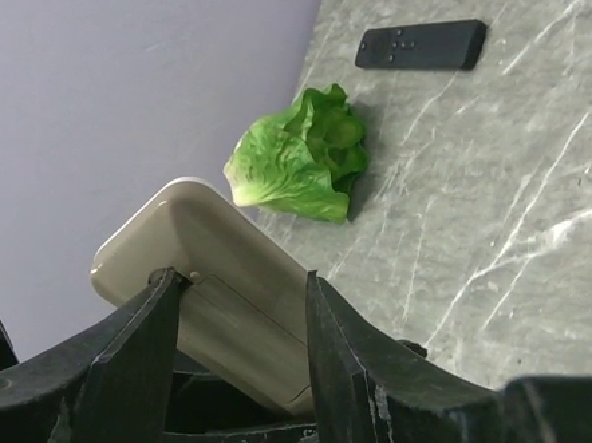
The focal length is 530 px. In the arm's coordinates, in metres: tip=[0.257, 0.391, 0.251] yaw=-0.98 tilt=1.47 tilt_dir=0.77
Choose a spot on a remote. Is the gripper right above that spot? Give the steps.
Remote: at (433, 46)
Where the gripper would land: (241, 285)
Error right in the image ≈ -0.084 m, after correcting for the viewing angle (in raw pixels, the point is right of the landing spot)
Error up in the image ≈ 0.281 m
Image right, in the arm's axes = (cos(yaw), sin(yaw)) = (cos(-0.98), sin(-0.98)) = (0.557, -0.830)
Image up, in the arm's axes = (-sin(yaw), cos(yaw)) = (0.830, 0.557)
Move = error right × image right + error up × image up = -0.084 × (0.557, -0.830) + 0.281 × (0.830, 0.557) = (0.186, 0.226) m
Target = tip + move = (0.257, 0.391) + (0.186, 0.226) = (0.443, 0.617) m
Length of the move = √(0.186² + 0.226²) = 0.293 m
Lined up (within 0.02 m)? 0.293 ≥ 0.02, so no
